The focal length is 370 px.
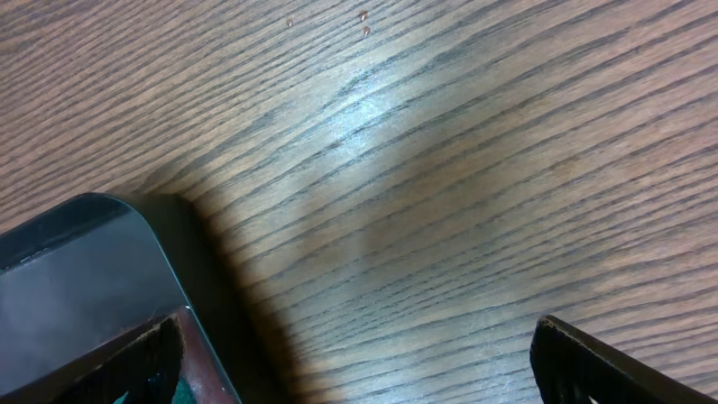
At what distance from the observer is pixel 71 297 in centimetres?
19.4

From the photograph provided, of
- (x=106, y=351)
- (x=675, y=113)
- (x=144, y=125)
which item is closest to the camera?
(x=106, y=351)

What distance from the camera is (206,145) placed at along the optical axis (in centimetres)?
17.3

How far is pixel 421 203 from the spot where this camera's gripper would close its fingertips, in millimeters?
84

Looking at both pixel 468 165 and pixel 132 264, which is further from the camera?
pixel 132 264

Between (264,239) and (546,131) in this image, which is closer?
(546,131)

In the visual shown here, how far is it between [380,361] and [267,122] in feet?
0.42

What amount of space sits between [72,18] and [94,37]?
0.01 meters

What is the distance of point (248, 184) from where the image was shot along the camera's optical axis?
0.17 metres

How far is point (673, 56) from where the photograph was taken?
0.470 feet

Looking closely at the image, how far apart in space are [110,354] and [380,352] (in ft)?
0.45

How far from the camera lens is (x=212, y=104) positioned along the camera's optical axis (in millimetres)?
169

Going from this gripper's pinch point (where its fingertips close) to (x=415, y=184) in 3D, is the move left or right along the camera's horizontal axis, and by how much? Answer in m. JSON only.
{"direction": "right", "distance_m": 0.027}

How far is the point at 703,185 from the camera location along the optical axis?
150 mm

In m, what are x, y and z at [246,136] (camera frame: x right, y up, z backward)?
(-0.051, 0.030, -0.170)

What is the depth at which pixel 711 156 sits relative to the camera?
148mm

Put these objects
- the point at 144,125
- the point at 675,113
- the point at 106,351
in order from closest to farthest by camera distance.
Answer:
the point at 106,351 < the point at 675,113 < the point at 144,125

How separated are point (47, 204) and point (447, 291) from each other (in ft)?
0.69

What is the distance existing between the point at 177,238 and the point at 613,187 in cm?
18.6

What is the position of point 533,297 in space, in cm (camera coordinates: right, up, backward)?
(8.2, -4.5, -16.8)

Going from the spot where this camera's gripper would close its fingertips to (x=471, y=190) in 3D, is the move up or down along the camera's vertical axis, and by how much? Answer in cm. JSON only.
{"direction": "up", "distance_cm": 3.9}

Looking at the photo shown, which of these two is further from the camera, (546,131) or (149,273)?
(149,273)

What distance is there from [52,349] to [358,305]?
176 mm

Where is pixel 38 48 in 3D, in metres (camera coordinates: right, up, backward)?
(-0.153, 0.073, -0.174)

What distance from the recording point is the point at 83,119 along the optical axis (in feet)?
0.58

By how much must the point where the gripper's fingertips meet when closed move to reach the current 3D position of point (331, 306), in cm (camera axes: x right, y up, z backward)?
(-1.2, -1.8, -8.6)

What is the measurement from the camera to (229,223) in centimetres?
17.9
